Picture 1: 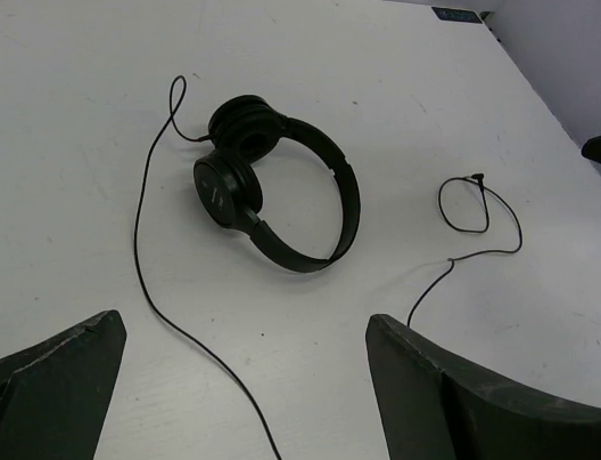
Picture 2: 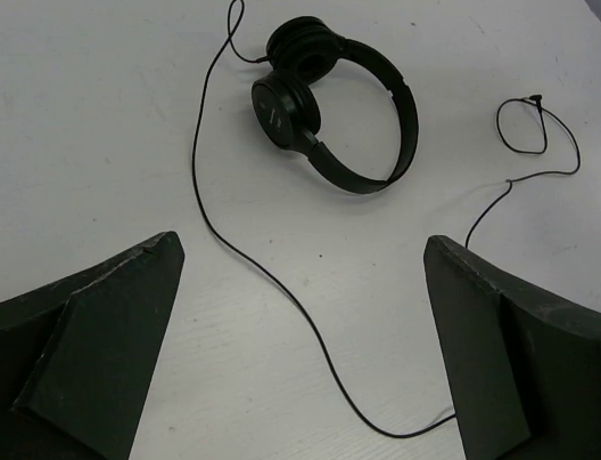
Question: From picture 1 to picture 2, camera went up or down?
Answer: down

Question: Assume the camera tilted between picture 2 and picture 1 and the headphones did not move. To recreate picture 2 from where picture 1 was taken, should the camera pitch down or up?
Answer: down

